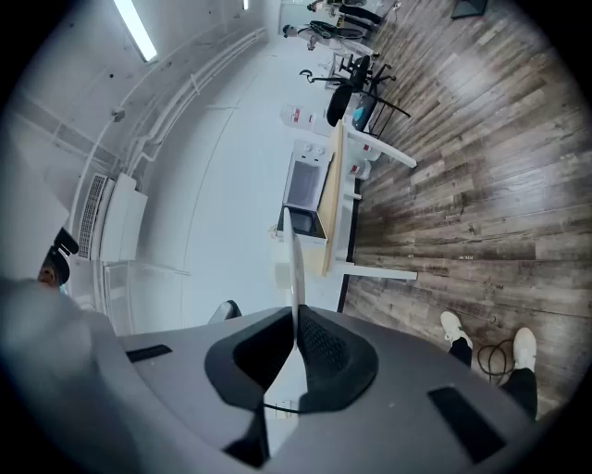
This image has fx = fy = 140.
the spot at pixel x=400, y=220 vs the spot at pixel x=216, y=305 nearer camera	the spot at pixel x=400, y=220
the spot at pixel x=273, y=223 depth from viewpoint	1.6m
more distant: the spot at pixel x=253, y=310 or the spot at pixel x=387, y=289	the spot at pixel x=253, y=310
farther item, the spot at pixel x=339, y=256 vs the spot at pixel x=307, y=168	the spot at pixel x=339, y=256
